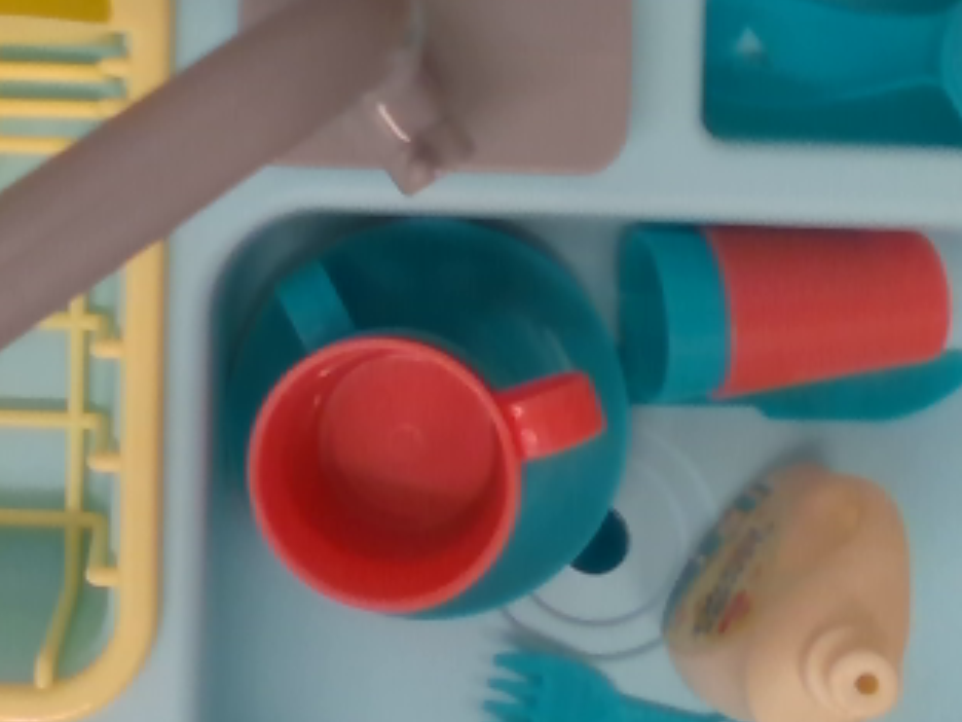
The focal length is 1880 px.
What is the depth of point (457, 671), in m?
0.470
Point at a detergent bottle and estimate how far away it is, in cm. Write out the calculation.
Pixel: (790, 603)
Opposite edges: (744, 718), (873, 486)
Size in pixels = sqrt((873 - 744)**2 + (718 - 486)**2) = 265 px
Actual size ~ 6.1 cm
Depth = focal length * actual size / size in pixels = 1880 * 6.1 / 265 = 43.3 cm
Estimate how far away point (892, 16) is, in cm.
42.3
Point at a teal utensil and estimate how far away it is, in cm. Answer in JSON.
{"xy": [559, 705], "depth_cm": 46.6}
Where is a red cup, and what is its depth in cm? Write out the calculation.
Pixel: (386, 455)
Opposite edges: (249, 447), (519, 499)
Size in pixels = sqrt((519 - 249)**2 + (499 - 447)**2) = 275 px
Actual size ~ 5.9 cm
Depth = focal length * actual size / size in pixels = 1880 * 5.9 / 275 = 40.3 cm
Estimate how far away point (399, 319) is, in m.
0.463
